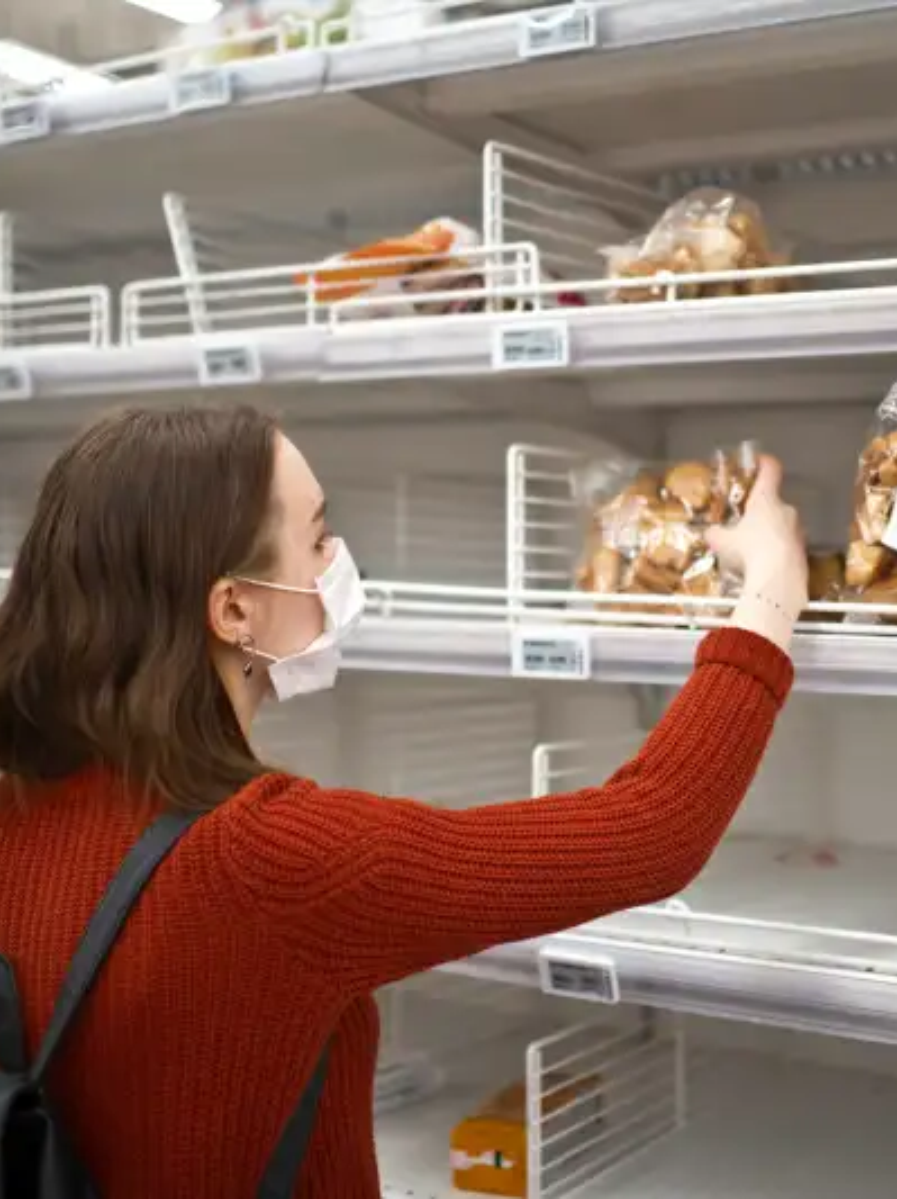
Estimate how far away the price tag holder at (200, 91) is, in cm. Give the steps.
Edge pixels: (168, 95), (233, 85)
True size ≈ 8.5 cm
Size in pixels = √((233 - 168)² + (95 - 85)²) = 66 px
Focal length ≈ 1540 px
Depth = focal length · true size / size in pixels = 1540 · 8.5 / 66 = 198.3 cm
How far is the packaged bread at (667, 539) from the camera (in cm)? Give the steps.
Edge pixels: (575, 577), (739, 577)
True size ≈ 20.4 cm
Size in pixels = 739 - 575 = 164 px
Depth = focal length · true size / size in pixels = 1540 · 20.4 / 164 = 191.6 cm
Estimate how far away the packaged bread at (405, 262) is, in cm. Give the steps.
Edge pixels: (299, 279), (483, 257)
True size ≈ 24.0 cm
Size in pixels = √((483 - 299)² + (279 - 257)²) = 185 px
Depth = focal length · true size / size in pixels = 1540 · 24.0 / 185 = 199.8 cm
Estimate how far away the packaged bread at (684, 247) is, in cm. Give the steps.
Edge pixels: (606, 268), (785, 255)
True size ≈ 22.0 cm
Size in pixels = √((785 - 606)² + (268 - 255)²) = 179 px
Depth = focal length · true size / size in pixels = 1540 · 22.0 / 179 = 189.3 cm
